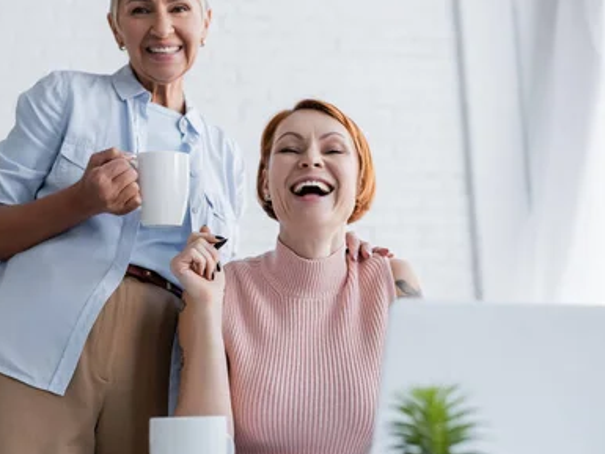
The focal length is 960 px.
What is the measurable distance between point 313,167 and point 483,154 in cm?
212

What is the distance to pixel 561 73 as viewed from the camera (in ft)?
11.6

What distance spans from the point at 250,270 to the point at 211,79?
1985 mm

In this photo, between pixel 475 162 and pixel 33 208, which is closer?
pixel 33 208

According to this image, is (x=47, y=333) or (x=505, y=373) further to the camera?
(x=47, y=333)

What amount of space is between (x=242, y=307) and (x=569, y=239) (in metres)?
2.11

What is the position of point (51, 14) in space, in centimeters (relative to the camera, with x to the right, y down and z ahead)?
(-90, -76, 341)

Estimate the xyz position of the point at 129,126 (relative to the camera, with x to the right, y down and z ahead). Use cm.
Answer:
(-30, -17, 165)

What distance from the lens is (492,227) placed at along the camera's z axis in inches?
143

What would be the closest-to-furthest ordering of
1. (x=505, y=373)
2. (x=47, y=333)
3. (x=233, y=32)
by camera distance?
(x=505, y=373) → (x=47, y=333) → (x=233, y=32)

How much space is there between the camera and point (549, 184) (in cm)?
353

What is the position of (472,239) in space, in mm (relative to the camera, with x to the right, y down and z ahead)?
(640, 48, 3632)

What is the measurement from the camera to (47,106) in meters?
1.62

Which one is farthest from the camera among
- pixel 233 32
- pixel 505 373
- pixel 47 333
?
pixel 233 32

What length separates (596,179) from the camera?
10.7 ft

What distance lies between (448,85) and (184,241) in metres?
2.32

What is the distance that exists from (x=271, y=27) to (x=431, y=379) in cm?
296

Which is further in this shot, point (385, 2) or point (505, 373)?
point (385, 2)

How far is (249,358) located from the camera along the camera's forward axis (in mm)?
1484

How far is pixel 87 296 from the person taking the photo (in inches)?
58.4

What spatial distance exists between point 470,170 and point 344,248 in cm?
205

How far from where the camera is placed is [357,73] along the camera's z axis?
3653 mm

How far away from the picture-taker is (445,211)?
361 centimetres
